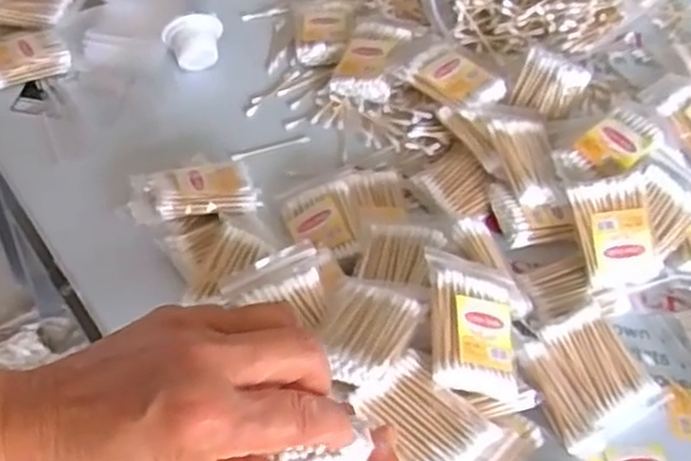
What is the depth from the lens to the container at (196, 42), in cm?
71.1
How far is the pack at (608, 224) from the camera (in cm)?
56.6
